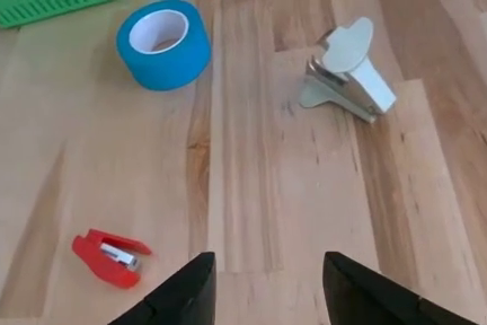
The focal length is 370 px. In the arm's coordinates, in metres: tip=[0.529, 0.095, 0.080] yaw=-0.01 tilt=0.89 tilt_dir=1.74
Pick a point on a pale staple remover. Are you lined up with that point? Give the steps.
Pale staple remover: at (346, 72)
Going straight down, the gripper lands at: (299, 319)
Gap right in the image ≈ 0.037 m
Gap up in the image ≈ 0.118 m
Image right, in the arm's axes = (cos(yaw), sin(yaw)) = (cos(-0.01), sin(-0.01)) = (1.000, -0.010)
Image up, in the arm's axes = (-sin(yaw), cos(yaw)) = (0.010, 1.000)
Move = gap right × image right + gap up × image up = 0.037 × (1.000, -0.010) + 0.118 × (0.010, 1.000) = (0.038, 0.118) m
Target = tip + move = (0.529, 0.095) + (0.038, 0.118) = (0.567, 0.213) m
Distance to move = √(0.038² + 0.118²) = 0.124 m
Lined up (within 0.02 m)? 0.124 ≥ 0.02, so no
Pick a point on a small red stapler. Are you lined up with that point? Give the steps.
Small red stapler: at (111, 256)
Going straight down, the gripper lands at: (299, 319)
Gap right in the image ≈ -0.094 m
Gap up in the image ≈ 0.031 m
Image right, in the arm's axes = (cos(yaw), sin(yaw)) = (cos(-0.01), sin(-0.01)) = (1.000, -0.010)
Image up, in the arm's axes = (-sin(yaw), cos(yaw)) = (0.010, 1.000)
Move = gap right × image right + gap up × image up = -0.094 × (1.000, -0.010) + 0.031 × (0.010, 1.000) = (-0.094, 0.032) m
Target = tip + move = (0.529, 0.095) + (-0.094, 0.032) = (0.435, 0.127) m
Distance to move = √((-0.094)² + 0.032²) = 0.099 m
Lined up (within 0.02 m)? 0.099 ≥ 0.02, so no
